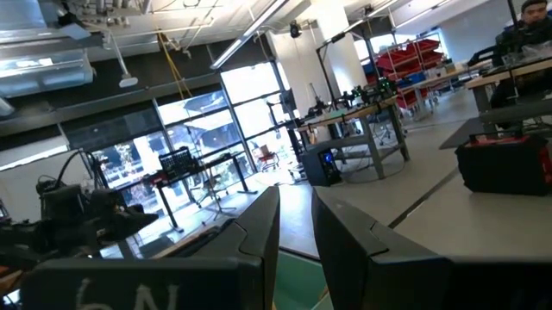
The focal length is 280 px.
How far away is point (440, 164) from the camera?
3.03 meters

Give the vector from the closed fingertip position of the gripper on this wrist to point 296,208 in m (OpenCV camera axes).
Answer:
(0.248, 0.631, 3.259)

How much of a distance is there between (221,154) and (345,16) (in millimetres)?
3583

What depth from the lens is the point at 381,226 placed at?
75 millimetres

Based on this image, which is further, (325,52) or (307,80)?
(307,80)

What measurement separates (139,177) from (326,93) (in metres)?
3.84

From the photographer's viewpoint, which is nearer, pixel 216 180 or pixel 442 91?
pixel 216 180

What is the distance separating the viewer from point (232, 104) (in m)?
5.46

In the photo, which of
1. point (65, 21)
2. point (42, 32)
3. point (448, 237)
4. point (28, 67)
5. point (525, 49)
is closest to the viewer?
point (448, 237)

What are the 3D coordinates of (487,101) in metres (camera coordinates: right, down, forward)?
(1.766, -0.441, 2.310)

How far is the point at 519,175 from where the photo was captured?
191.3 cm

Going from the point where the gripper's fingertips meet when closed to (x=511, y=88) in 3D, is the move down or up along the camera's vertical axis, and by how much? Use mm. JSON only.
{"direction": "up", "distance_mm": 559}

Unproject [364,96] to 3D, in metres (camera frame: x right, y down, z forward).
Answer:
(1.088, -0.708, 3.411)

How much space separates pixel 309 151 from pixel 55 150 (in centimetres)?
382.8

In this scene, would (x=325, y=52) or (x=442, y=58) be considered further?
(x=325, y=52)

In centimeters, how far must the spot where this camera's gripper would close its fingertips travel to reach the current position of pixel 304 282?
35.0

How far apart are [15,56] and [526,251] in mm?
4917

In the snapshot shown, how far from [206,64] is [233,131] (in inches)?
54.48

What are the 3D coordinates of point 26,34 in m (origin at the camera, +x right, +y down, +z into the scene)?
(-2.737, -1.319, 3.082)

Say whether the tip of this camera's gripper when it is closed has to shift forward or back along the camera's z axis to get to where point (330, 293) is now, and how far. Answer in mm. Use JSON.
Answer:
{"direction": "back", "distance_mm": 22}

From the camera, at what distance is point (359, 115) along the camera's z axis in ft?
10.54

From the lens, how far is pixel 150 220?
1.996 ft

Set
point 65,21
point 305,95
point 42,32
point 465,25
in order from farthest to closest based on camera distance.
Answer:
1. point 305,95
2. point 465,25
3. point 42,32
4. point 65,21

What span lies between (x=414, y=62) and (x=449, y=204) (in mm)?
3232

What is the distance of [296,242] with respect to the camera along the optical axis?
2.57m

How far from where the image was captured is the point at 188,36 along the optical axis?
4.81 metres

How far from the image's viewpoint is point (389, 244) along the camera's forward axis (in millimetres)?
65
